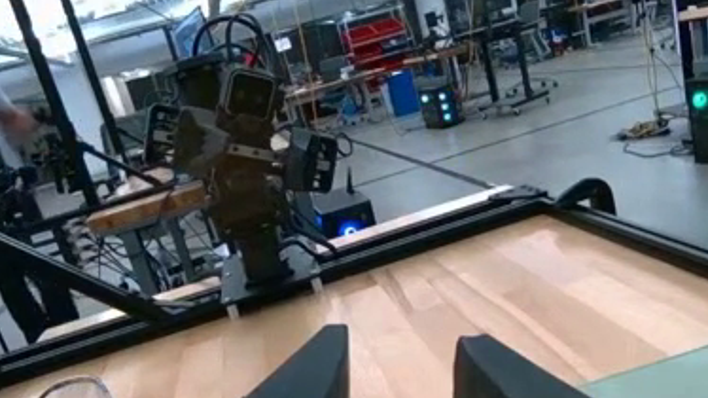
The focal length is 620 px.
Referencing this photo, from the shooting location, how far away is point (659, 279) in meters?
0.540

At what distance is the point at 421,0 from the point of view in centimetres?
588.6

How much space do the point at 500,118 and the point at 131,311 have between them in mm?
5614

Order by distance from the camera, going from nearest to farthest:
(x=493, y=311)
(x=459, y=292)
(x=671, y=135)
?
(x=493, y=311) < (x=459, y=292) < (x=671, y=135)

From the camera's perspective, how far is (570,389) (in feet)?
0.252

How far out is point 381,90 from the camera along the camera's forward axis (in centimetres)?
639.8

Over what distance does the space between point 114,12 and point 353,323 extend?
511.3 centimetres

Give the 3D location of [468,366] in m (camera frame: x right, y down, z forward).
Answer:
(0.017, 0.025, 0.091)

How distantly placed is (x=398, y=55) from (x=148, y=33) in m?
2.242

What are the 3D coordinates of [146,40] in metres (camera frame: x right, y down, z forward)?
(-1.732, -1.314, 5.212)

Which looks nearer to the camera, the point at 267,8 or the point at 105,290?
the point at 105,290

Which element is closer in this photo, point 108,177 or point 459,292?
point 459,292

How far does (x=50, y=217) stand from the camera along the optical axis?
194.8 centimetres

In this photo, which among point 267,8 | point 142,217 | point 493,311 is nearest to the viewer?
point 493,311

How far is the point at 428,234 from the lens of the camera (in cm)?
79.4

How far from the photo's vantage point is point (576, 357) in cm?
45.4

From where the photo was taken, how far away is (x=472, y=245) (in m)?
0.752

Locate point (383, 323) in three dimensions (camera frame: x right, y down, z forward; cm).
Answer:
(2.9, 12.3, 60.4)

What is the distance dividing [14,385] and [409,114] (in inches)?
232.54

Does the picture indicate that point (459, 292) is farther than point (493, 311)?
Yes

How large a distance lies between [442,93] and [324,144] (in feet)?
18.489

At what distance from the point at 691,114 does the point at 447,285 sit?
3.399 m

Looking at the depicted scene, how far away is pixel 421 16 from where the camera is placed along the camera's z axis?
5.908 meters
